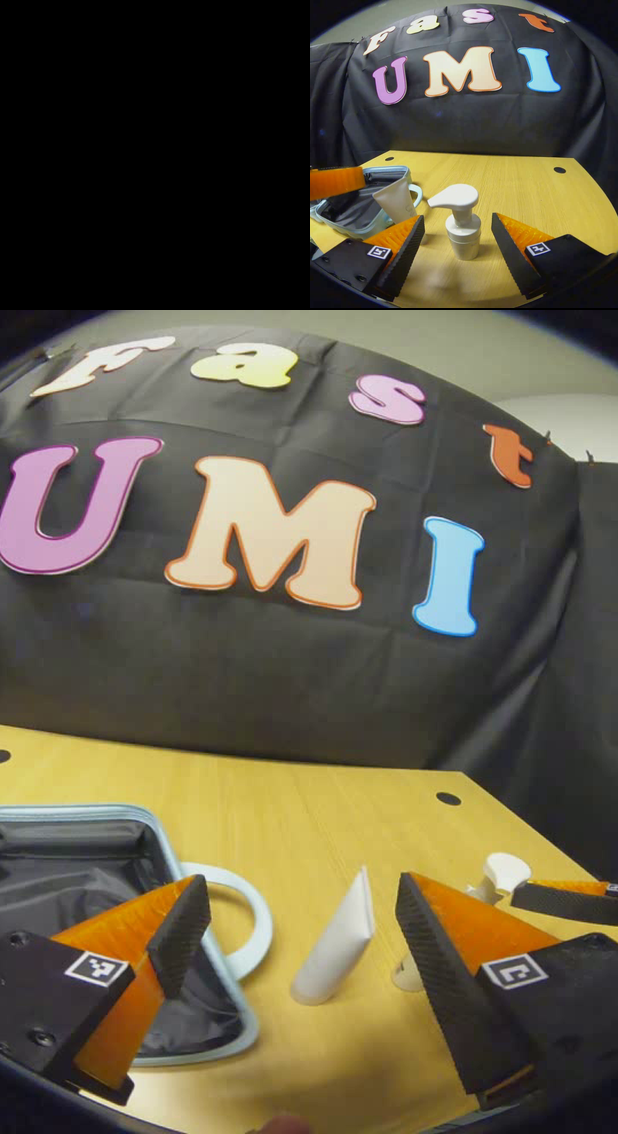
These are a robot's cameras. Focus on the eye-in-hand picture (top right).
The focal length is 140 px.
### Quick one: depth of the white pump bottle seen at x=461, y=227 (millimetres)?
146

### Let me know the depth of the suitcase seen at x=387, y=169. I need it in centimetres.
44.1

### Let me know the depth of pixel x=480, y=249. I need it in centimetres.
21.3

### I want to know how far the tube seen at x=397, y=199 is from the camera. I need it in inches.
7.2

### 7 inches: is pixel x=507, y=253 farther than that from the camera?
No.

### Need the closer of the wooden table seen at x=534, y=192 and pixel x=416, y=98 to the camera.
wooden table seen at x=534, y=192

